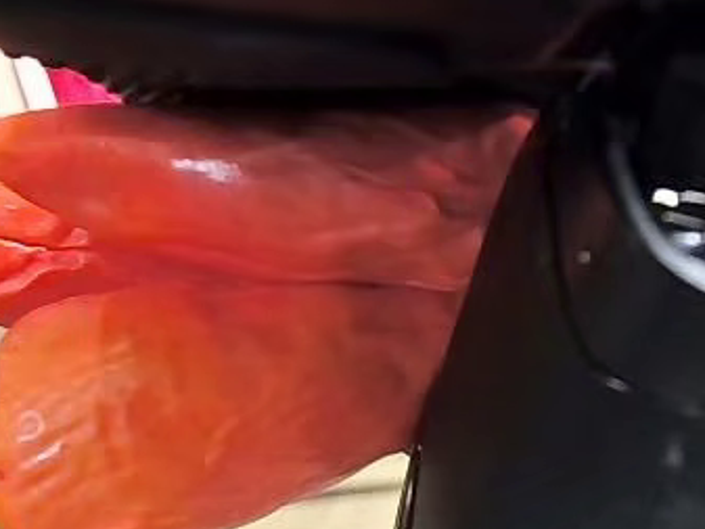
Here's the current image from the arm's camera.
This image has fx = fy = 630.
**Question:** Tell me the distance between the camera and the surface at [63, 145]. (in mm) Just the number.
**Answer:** 73

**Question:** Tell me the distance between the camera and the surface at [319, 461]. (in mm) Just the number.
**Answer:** 74

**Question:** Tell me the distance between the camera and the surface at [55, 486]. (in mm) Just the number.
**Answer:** 70

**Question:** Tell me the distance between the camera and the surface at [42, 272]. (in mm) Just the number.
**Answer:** 86

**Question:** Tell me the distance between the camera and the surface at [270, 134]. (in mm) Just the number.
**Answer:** 70

